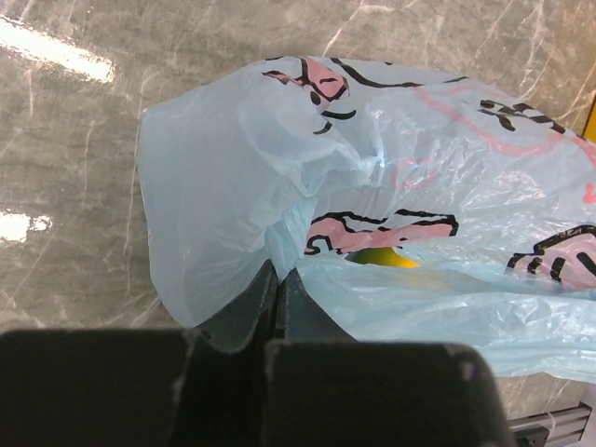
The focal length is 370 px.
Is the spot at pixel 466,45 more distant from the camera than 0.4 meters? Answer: no
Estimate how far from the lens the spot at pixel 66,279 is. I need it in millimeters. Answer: 193 millimeters, roughly.
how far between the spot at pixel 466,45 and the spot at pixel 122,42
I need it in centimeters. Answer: Roughly 26.0 centimeters.
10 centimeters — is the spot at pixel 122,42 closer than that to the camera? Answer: no
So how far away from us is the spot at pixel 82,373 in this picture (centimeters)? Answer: The camera is 3.2 centimeters from the spot at pixel 82,373.
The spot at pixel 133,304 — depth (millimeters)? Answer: Somewhere near 214 millimeters.
